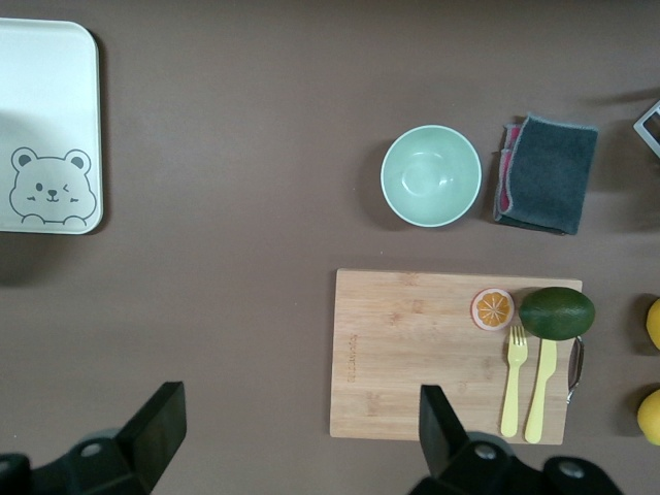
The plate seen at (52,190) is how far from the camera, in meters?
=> About 0.531 meters from the camera.
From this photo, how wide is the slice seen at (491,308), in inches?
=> Approximately 2.2 inches.
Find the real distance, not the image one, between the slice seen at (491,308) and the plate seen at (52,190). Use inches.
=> About 24.0 inches, straight-line.
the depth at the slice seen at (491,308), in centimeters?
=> 53.1 centimeters.
